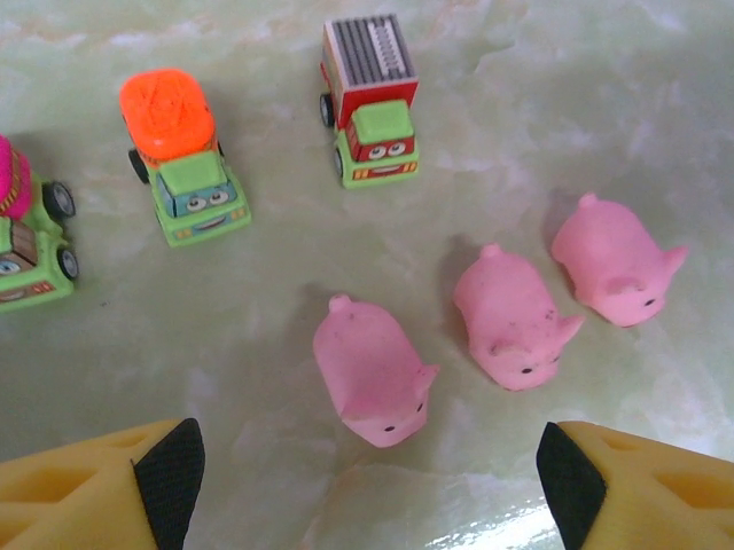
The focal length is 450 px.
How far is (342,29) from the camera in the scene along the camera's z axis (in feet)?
0.493

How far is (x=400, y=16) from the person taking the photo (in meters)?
0.200

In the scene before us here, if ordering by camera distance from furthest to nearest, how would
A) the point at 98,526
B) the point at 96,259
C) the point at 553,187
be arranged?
1. the point at 553,187
2. the point at 96,259
3. the point at 98,526

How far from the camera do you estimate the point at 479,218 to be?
0.586 ft

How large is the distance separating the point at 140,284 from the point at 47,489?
0.096 metres

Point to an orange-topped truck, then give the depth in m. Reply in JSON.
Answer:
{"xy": [184, 160], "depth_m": 0.138}

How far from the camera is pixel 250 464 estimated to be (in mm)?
146

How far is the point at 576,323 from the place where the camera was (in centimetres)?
14.3

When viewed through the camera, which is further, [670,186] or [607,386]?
[670,186]

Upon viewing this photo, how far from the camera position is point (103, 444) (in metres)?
0.077

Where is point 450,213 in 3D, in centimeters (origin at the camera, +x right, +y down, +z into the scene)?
(3.3, -2.4, 17.8)

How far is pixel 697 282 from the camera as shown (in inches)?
7.20

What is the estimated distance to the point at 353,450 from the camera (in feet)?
0.494

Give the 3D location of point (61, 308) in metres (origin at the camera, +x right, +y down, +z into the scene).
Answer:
(-0.103, 0.012, 0.151)

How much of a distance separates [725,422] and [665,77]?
154 mm

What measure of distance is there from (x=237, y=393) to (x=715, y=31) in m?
0.277

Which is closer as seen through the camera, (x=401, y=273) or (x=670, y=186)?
(x=401, y=273)

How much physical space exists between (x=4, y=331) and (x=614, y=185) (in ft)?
0.774

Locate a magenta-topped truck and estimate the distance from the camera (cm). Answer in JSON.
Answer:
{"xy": [23, 241], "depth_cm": 13.2}

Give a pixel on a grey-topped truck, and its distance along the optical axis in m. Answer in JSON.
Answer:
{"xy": [369, 103], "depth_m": 0.153}
